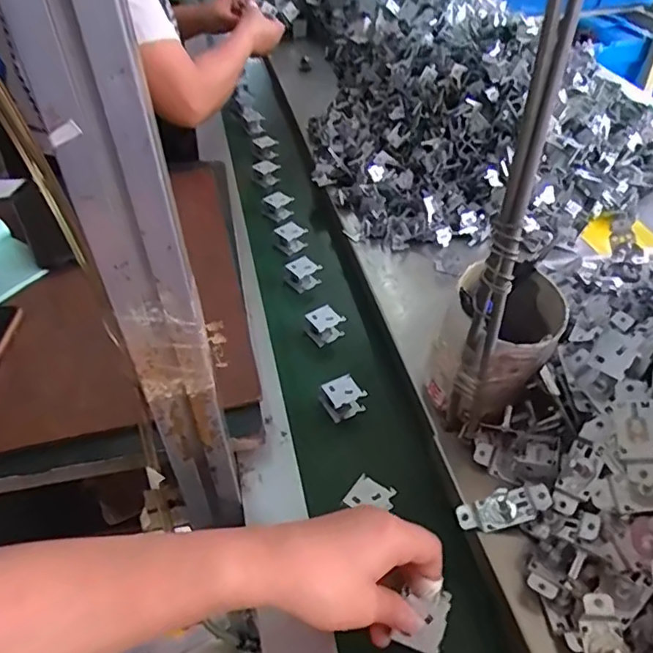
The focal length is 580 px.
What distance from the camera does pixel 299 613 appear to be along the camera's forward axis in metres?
0.304

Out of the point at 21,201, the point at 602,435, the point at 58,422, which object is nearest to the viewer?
the point at 602,435

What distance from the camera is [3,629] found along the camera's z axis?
10.57 inches

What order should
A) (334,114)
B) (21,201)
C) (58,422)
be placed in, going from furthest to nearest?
(334,114), (21,201), (58,422)

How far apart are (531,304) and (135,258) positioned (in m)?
0.307

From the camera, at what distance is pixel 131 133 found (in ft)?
0.748

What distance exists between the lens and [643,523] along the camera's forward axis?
363 mm

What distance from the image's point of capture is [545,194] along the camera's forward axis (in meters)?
0.698

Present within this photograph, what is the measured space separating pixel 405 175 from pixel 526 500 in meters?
0.459

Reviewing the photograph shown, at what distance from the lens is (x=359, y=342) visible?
601mm

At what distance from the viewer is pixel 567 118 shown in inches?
27.96

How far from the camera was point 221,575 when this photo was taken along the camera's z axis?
0.295 meters

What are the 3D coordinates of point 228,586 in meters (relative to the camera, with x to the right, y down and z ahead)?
(-0.050, 0.134, 0.296)

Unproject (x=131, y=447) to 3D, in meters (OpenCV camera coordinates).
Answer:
(-0.155, 0.096, 0.456)

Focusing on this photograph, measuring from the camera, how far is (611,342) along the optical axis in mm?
391

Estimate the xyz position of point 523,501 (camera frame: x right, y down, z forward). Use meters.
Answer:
(0.139, 0.123, 0.405)

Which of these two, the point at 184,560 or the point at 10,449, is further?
the point at 10,449

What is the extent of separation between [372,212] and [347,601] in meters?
0.480

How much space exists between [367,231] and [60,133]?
0.474 m

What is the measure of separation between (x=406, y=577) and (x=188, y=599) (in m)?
0.139

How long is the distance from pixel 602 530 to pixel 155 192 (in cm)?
33.7

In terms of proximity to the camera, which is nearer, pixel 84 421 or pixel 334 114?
pixel 84 421

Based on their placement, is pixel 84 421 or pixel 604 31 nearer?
pixel 84 421
